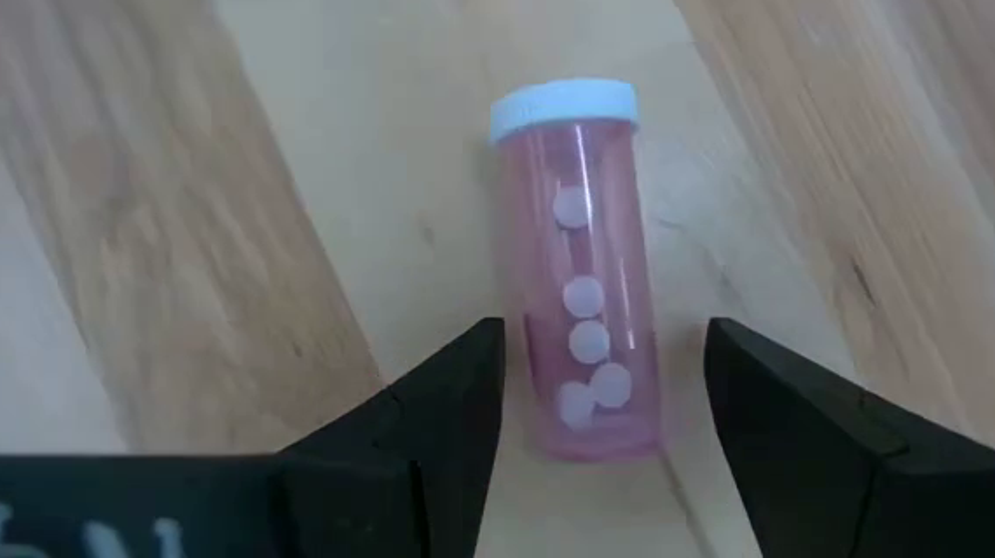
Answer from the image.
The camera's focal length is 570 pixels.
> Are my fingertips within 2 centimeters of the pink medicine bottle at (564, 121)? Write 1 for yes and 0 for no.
0
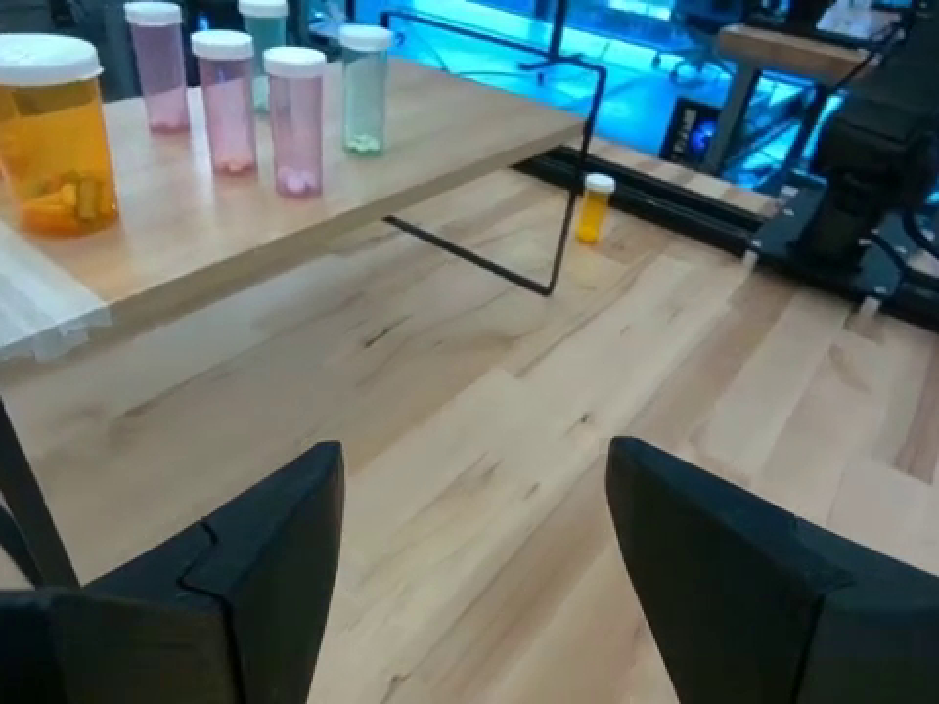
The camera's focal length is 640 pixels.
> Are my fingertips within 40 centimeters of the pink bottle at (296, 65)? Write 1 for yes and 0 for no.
1
